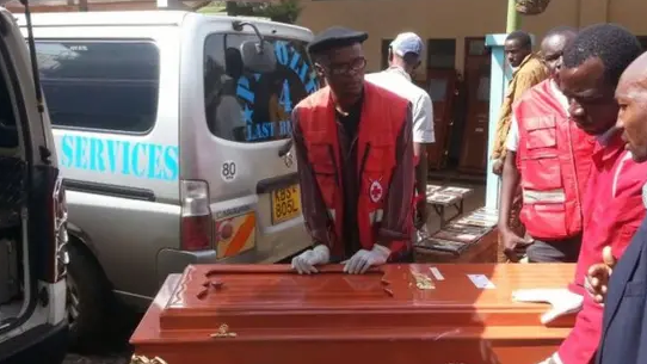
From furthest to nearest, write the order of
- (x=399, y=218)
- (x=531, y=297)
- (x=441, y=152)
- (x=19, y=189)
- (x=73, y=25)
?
1. (x=441, y=152)
2. (x=73, y=25)
3. (x=19, y=189)
4. (x=399, y=218)
5. (x=531, y=297)

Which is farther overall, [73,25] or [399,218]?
[73,25]

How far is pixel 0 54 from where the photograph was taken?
303 centimetres

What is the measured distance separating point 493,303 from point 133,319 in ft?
9.84

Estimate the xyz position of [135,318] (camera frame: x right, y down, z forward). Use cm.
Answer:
(-121, 88, 450)

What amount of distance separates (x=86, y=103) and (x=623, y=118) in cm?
316

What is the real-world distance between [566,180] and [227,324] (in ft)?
5.03

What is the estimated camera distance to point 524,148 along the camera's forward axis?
299cm

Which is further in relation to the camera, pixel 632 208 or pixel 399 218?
pixel 399 218

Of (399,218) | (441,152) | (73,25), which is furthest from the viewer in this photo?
(441,152)

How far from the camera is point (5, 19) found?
120 inches

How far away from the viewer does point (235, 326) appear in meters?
2.06

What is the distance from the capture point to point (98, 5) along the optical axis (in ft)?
32.4

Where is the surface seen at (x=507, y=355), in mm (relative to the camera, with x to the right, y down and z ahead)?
(537, 504, 2011)

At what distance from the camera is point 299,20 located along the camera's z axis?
10150 mm

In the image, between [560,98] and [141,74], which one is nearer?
[560,98]

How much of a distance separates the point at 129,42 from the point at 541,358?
2.68m

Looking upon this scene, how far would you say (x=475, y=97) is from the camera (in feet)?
31.6

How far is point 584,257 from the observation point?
191 centimetres

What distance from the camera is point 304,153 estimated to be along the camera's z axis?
8.96 ft

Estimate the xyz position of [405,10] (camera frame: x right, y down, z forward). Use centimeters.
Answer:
(117, -245, 981)

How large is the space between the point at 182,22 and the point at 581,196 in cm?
211

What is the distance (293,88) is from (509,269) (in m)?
2.09
